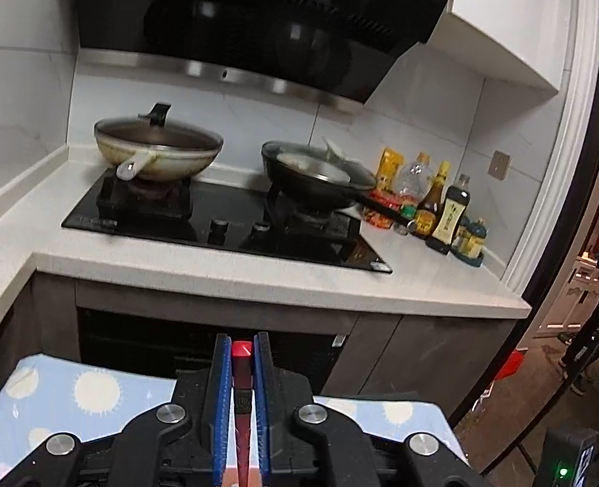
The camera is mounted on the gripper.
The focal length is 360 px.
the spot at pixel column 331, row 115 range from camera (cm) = 115.9
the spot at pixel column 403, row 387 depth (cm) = 97.4
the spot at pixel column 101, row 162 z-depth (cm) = 100.9
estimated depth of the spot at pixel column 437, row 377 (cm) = 100.0
